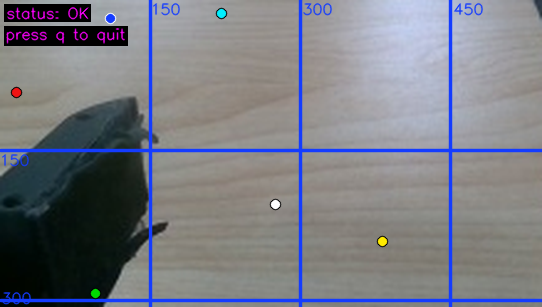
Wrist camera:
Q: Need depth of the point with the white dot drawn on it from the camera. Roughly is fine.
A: 17 centimetres
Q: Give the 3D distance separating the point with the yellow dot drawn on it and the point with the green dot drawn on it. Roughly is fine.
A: 10 centimetres
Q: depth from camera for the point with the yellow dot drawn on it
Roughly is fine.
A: 16 centimetres
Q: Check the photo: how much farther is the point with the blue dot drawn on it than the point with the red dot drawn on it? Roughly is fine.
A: 4 centimetres
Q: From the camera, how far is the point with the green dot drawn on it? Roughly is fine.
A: 8 centimetres
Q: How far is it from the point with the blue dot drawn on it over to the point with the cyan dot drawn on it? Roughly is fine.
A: 6 centimetres
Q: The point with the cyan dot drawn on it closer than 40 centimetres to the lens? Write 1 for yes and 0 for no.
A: 1
